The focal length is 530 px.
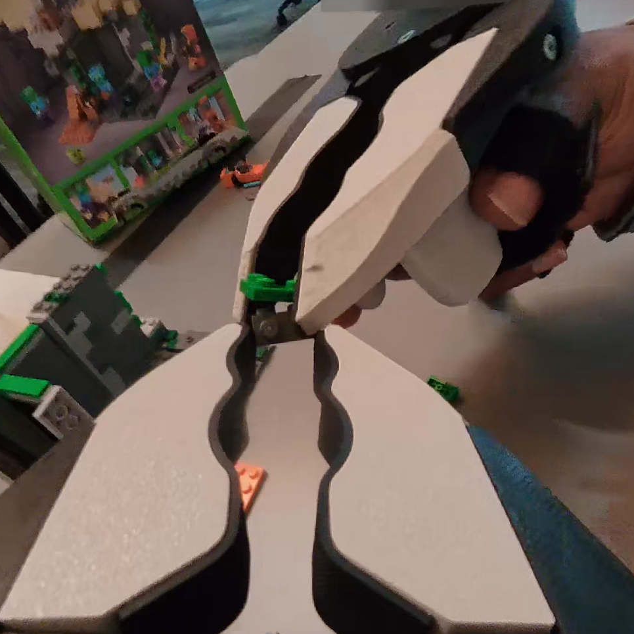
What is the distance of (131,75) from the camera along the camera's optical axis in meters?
0.460

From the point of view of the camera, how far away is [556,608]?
0.063 metres

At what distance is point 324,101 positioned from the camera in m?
0.202

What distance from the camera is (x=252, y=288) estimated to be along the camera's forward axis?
13.8 centimetres

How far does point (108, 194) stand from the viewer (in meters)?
0.471

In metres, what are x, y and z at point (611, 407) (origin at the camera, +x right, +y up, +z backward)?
(0.120, -0.039, -0.223)

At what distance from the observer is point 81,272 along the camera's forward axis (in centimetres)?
28.6

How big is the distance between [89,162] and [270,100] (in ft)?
0.774

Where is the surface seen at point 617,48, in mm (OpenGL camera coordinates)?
(98, 87, -193)

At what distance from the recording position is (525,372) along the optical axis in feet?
0.814

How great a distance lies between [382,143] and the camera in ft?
0.472

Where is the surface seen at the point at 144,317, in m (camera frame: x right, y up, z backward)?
(-0.125, -0.003, -0.372)

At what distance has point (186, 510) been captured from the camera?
0.239ft
